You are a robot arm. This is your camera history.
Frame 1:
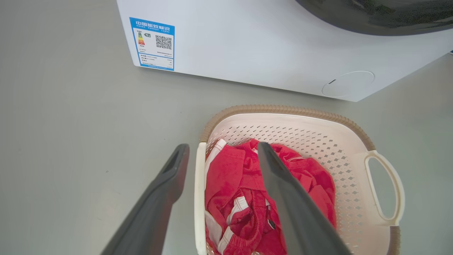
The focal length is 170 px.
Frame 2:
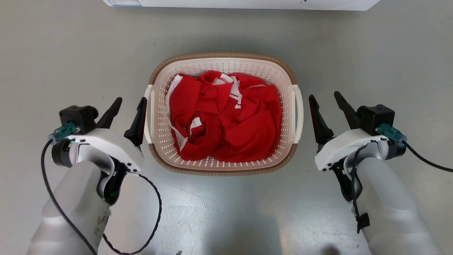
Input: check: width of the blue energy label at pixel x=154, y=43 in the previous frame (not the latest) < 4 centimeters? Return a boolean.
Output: false
